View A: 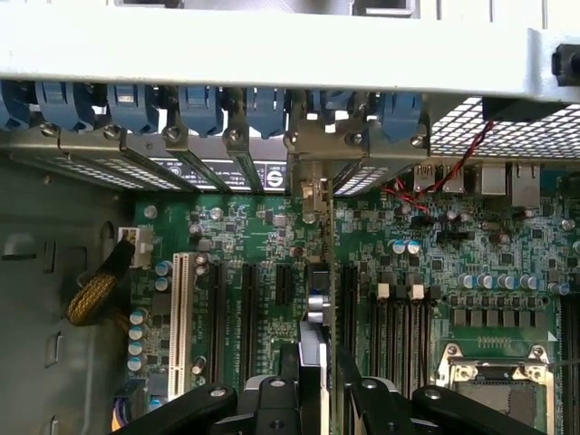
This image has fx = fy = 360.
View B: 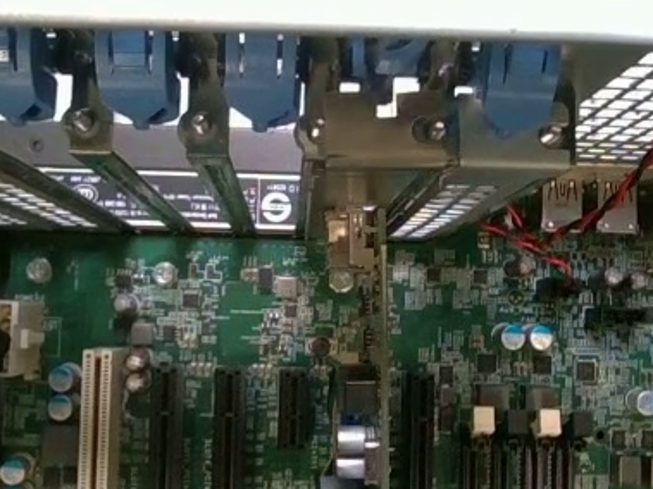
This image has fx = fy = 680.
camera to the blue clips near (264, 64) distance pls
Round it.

10 centimetres

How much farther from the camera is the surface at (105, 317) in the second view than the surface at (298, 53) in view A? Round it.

14 centimetres

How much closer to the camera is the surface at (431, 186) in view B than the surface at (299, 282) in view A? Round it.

9 centimetres

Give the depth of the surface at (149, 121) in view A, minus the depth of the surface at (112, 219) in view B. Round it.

-9 centimetres

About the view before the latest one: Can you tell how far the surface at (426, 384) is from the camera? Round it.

22 centimetres

